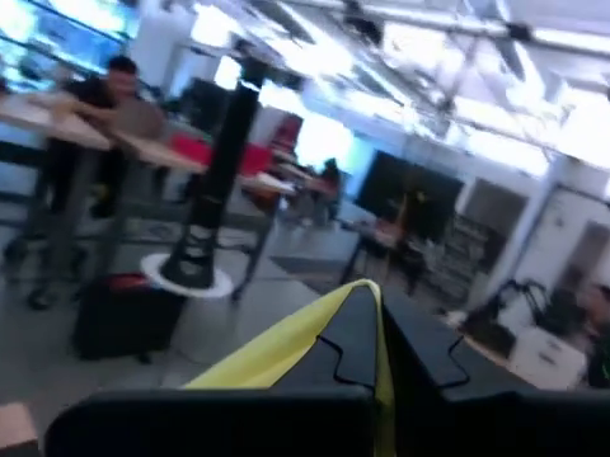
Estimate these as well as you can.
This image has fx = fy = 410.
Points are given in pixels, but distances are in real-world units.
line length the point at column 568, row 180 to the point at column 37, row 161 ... 3.73 meters.
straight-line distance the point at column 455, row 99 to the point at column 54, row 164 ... 3.24 meters.
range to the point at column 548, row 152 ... 3.43 meters.
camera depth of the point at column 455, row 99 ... 3.70 meters.
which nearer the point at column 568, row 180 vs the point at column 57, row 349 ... The point at column 57, row 349.
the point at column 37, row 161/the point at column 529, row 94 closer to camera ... The point at column 37, row 161.
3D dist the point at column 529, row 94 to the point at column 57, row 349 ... 3.79 meters.
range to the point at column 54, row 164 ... 1.74 meters.
